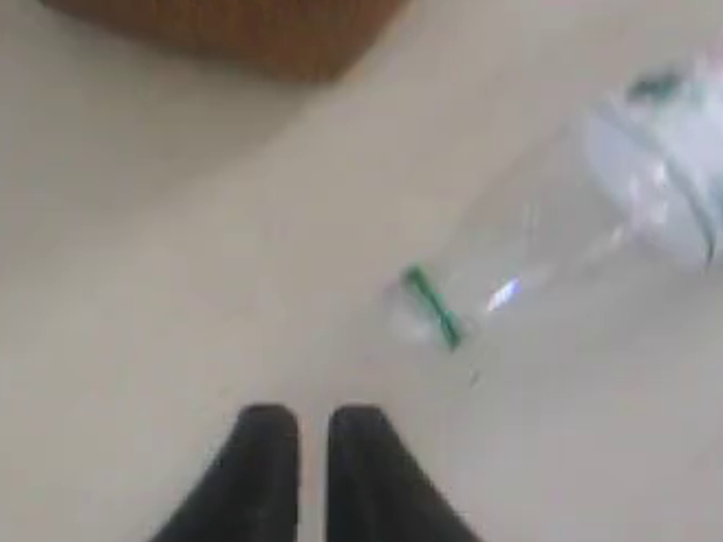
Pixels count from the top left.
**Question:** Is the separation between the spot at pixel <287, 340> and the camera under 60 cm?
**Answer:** yes

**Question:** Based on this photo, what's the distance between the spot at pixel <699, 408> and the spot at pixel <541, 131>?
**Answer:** approximately 13.5 cm

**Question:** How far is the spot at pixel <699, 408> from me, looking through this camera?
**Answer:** approximately 38.7 cm

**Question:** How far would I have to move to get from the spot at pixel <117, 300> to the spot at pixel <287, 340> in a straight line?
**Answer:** approximately 7.4 cm

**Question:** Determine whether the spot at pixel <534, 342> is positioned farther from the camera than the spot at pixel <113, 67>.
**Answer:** no

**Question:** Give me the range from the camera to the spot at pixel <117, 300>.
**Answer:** approximately 44.0 cm

